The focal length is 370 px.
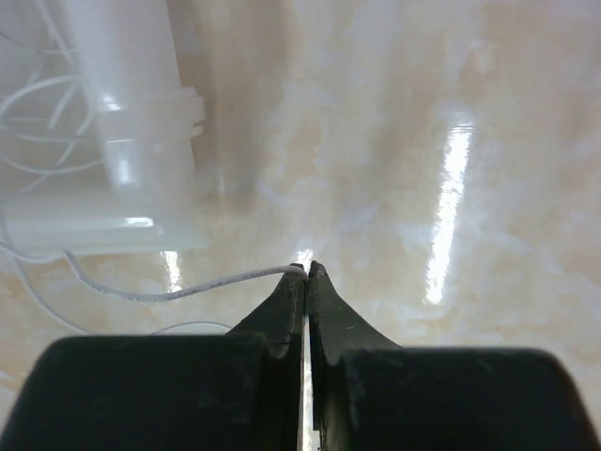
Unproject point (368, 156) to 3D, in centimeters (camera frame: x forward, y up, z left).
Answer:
(17.4, 3.3, -3.0)

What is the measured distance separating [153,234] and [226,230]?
0.165ft

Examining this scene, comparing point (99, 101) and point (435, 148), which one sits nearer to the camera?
point (99, 101)

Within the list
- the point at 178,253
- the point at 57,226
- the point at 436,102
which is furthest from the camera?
the point at 178,253

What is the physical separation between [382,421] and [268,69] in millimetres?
158

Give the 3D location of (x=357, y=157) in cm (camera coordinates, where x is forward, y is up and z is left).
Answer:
(17.4, 3.3, -2.5)

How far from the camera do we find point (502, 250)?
0.190 metres

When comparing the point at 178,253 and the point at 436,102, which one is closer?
the point at 436,102

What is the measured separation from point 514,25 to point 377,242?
0.369 feet

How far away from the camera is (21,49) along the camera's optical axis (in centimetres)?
15.5

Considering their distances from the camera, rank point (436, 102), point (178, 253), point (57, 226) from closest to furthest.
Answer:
1. point (57, 226)
2. point (436, 102)
3. point (178, 253)

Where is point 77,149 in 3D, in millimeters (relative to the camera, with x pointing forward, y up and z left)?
(170, 36, 106)

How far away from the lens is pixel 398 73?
16.1 centimetres

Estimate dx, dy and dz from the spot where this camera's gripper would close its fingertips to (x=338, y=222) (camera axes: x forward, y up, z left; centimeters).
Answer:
(3.6, 2.1, -1.6)

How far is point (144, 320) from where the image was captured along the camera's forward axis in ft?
0.682

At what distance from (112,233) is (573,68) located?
20.6 centimetres

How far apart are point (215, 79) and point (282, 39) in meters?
0.034

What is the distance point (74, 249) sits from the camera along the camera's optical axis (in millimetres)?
150

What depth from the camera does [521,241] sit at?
0.188m

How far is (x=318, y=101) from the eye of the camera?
0.165m

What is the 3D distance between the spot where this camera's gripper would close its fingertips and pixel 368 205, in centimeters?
5.4

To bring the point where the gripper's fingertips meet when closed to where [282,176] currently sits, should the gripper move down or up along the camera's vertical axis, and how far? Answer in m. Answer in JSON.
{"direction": "up", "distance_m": 0.043}

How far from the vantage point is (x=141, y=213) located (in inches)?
5.22

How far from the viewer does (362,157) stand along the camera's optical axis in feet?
0.570

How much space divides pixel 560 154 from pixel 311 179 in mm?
119

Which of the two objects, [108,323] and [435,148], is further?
[108,323]

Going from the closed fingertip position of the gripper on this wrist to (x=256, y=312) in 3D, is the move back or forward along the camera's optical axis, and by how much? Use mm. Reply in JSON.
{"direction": "back", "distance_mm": 55}
